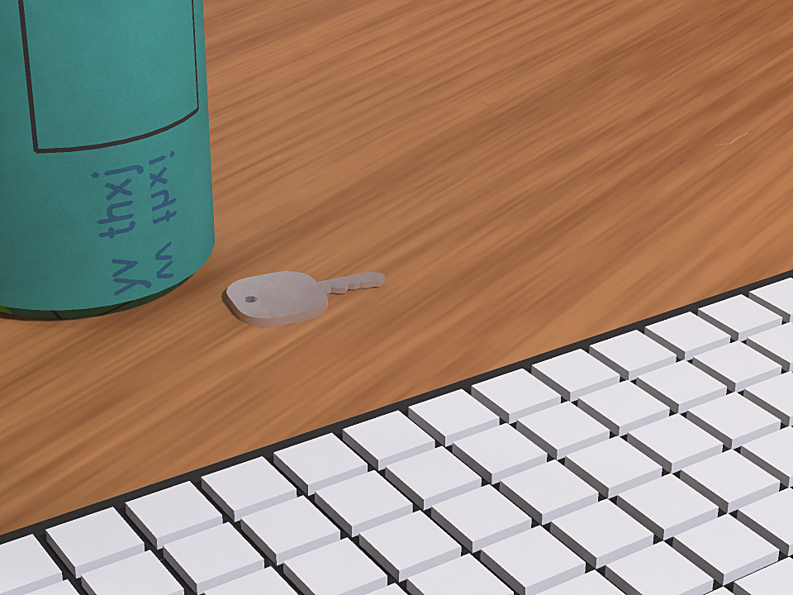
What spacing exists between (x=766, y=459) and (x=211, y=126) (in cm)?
29.3

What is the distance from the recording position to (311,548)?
36.3 centimetres

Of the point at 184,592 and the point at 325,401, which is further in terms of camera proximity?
the point at 325,401

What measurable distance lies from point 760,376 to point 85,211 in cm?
18.9

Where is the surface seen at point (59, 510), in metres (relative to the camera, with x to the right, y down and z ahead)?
(-0.081, 0.051, 0.401)

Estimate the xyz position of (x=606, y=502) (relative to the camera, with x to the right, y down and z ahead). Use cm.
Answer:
(4.7, 4.6, 37.5)

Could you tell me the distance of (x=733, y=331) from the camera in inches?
17.60

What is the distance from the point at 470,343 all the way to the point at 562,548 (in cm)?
12.2

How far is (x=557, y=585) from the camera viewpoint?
348 millimetres

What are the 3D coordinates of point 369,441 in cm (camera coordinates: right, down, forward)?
(-0.6, 3.4, 39.7)

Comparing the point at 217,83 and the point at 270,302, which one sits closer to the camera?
the point at 270,302

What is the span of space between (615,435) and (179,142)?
0.511ft

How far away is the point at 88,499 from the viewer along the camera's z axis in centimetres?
40.5

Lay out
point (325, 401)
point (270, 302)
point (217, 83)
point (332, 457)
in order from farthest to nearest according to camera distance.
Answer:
point (217, 83)
point (270, 302)
point (325, 401)
point (332, 457)

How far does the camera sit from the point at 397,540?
0.362 metres

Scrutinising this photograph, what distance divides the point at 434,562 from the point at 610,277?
0.175 m

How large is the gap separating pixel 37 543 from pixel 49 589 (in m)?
0.017

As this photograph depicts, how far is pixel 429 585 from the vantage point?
34.8cm

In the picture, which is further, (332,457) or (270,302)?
(270,302)

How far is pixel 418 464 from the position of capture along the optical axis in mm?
389

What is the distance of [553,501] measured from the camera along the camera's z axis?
37.5cm

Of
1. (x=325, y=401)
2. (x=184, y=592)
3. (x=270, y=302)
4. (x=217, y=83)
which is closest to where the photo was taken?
(x=184, y=592)

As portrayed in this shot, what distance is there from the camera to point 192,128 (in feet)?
1.577
